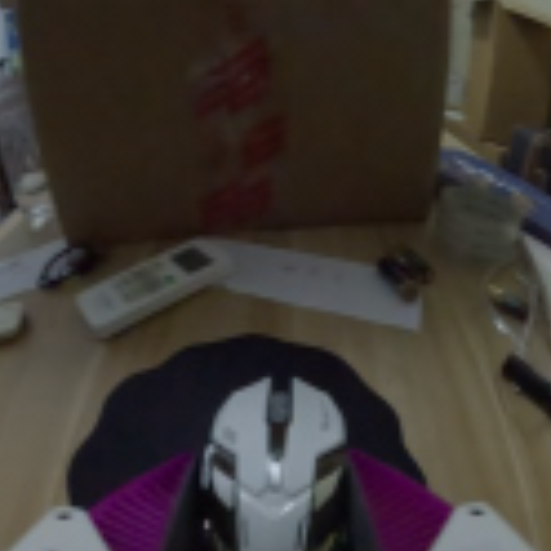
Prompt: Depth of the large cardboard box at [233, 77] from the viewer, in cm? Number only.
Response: 31.0

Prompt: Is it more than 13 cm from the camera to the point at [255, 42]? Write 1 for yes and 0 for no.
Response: 1

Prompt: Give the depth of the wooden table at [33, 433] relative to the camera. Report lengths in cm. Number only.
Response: 20.9

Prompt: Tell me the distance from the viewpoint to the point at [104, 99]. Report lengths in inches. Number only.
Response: 12.0

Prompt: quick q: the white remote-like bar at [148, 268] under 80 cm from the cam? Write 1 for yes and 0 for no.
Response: 1

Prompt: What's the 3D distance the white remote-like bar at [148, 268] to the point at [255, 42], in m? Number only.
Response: 0.222

